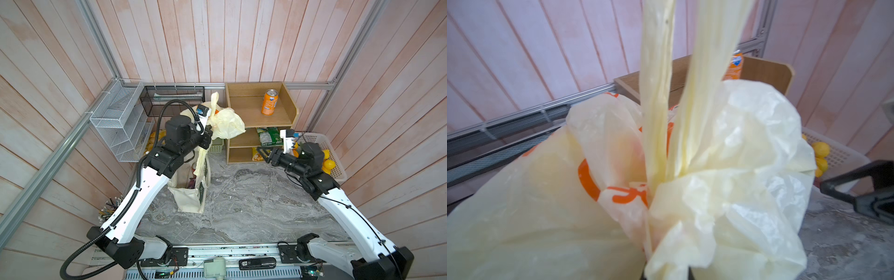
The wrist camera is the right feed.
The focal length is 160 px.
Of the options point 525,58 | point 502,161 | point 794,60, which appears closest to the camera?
point 502,161

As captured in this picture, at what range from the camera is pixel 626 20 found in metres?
0.402

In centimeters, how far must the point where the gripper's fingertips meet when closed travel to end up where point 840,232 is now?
65.7

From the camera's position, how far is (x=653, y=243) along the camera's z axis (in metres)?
0.070

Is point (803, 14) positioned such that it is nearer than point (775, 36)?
Yes

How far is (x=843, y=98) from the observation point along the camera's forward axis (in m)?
0.519

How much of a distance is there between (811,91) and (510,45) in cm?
90.3

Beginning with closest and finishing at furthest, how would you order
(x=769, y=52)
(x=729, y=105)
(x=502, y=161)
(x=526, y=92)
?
(x=729, y=105)
(x=502, y=161)
(x=526, y=92)
(x=769, y=52)

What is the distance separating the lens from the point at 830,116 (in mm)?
562

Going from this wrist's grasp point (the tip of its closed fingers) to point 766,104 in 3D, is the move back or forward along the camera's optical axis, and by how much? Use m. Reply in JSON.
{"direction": "back", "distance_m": 0.022}

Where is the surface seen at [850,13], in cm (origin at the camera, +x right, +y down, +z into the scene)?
(52.6, -35.0, 44.4)

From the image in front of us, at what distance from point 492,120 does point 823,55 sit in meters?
0.953

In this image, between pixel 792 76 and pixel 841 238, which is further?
pixel 841 238

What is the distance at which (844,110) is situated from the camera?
52.7cm

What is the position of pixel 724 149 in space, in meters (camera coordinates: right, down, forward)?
(0.025, 0.002, 0.065)

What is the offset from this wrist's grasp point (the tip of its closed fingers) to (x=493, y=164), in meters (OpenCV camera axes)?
(-0.304, -0.018, 0.180)

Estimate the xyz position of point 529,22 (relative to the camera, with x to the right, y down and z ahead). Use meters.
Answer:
(-0.276, -0.231, 0.316)

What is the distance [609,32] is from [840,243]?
82.4 centimetres

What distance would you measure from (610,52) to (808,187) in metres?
0.472

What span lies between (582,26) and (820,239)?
0.826 metres

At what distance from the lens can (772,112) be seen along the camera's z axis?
73 mm

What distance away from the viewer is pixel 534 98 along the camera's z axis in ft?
1.226

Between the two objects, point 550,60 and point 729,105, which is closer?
point 729,105

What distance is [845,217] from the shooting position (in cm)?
48.1

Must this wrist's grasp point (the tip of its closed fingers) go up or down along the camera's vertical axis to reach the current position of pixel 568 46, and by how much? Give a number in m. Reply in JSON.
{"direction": "up", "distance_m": 0.267}

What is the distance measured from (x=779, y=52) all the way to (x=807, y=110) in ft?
0.792

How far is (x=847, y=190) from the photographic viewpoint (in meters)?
0.202
